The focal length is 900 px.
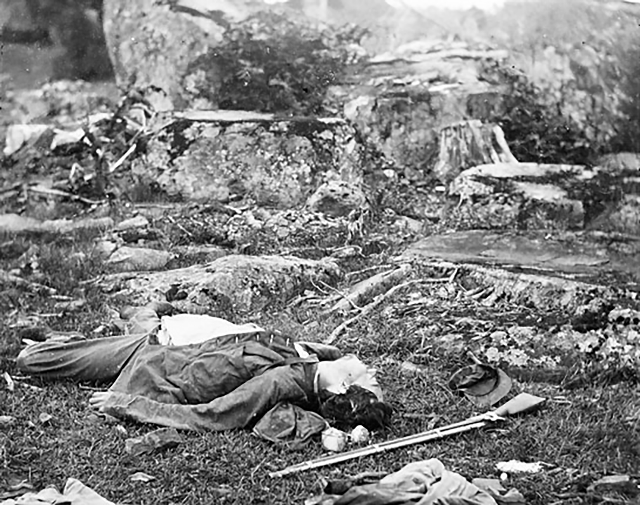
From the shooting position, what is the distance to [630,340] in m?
4.98

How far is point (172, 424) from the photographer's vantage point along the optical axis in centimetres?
449

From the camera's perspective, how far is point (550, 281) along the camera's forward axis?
5.14 metres

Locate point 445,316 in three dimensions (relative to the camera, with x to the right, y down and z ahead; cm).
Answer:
(73, 37, 522)

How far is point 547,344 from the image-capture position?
5055 mm

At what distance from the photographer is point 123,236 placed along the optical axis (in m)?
5.59

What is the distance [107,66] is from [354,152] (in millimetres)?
1643

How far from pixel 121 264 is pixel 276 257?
98 centimetres

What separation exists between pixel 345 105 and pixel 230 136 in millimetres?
730

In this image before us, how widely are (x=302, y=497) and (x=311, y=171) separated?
2.12m

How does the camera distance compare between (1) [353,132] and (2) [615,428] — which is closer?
(2) [615,428]

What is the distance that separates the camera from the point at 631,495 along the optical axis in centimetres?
416

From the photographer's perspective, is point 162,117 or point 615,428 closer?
point 615,428

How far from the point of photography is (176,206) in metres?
5.55

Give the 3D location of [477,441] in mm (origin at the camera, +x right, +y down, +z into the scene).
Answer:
(793, 950, 4512)

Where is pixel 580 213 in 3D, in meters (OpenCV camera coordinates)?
(1.52, -0.23, 5.24)

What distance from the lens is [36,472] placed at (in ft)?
13.9

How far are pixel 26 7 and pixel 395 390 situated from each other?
3275 millimetres

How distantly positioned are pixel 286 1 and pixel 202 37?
0.57m

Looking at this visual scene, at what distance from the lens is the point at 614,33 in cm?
532
